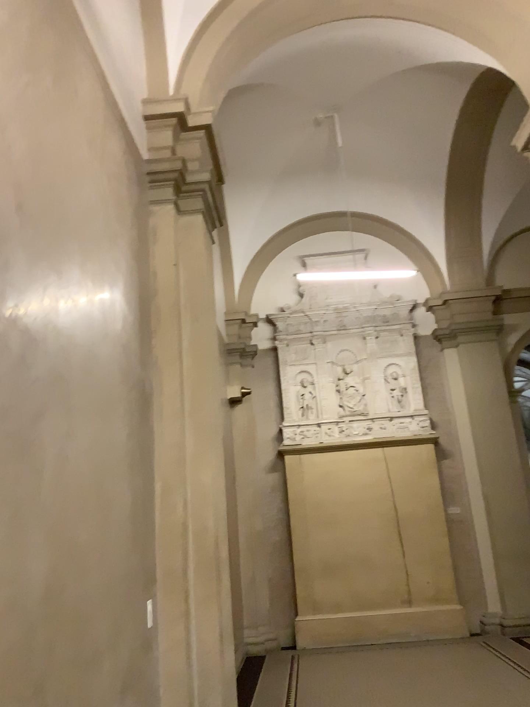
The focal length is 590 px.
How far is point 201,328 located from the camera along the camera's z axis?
4285 mm

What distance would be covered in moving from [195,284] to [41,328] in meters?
2.17

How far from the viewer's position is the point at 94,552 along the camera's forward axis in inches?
102

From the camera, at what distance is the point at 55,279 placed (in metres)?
2.44

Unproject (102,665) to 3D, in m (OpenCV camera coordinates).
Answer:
(-0.71, 1.37, 2.57)

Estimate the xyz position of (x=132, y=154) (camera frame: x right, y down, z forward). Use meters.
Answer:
(-0.93, -1.37, 4.09)

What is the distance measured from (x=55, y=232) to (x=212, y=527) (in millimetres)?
2289

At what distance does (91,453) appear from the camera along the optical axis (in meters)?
2.67

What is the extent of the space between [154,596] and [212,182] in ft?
9.93

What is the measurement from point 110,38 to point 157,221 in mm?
1198

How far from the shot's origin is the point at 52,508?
2.20 meters

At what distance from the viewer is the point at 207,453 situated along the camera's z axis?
4.01m

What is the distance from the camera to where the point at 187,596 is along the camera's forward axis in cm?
366

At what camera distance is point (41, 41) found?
8.18ft

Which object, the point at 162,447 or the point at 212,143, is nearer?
the point at 162,447

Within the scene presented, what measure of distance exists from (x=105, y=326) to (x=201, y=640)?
2.09 meters

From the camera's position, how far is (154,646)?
3.33m

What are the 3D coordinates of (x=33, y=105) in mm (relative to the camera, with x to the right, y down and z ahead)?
(-927, -980, 2344)

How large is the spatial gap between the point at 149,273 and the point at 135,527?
1.74m
